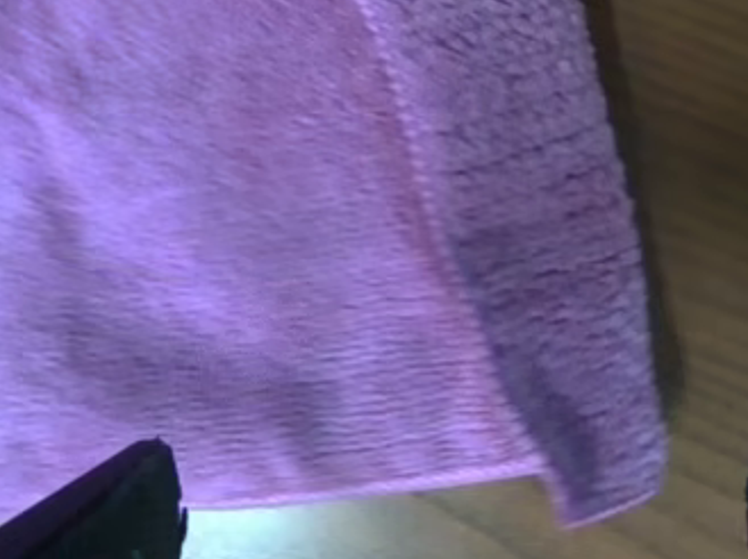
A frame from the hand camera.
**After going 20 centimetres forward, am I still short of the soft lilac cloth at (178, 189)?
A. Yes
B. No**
B

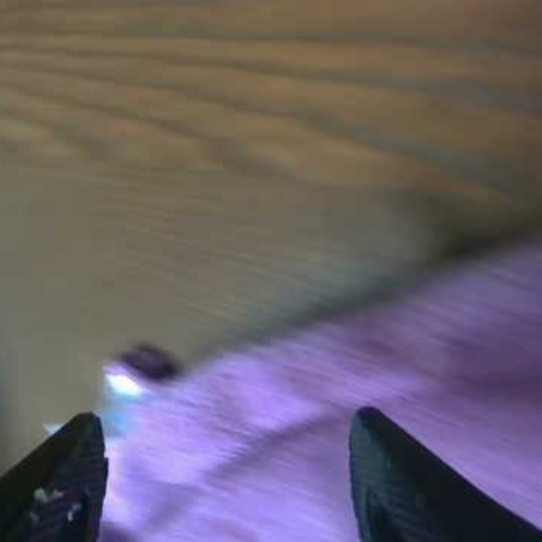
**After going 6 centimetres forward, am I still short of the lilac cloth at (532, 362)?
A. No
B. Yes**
A

